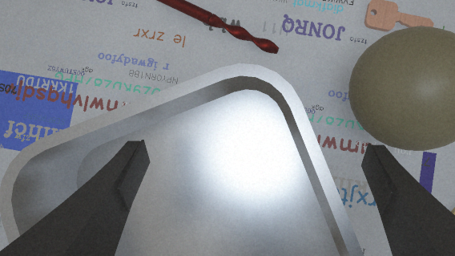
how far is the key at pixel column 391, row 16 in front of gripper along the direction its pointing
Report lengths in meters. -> Roughly 0.080 meters.
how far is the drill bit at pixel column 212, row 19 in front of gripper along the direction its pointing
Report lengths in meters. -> Roughly 0.078 meters.
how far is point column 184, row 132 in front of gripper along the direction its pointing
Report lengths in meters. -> Roughly 0.035 meters.
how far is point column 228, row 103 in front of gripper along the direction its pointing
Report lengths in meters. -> Roughly 0.047 meters.
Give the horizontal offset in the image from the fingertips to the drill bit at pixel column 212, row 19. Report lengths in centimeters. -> Left by 2.8 centimeters.
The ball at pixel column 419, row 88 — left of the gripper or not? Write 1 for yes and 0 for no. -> 0
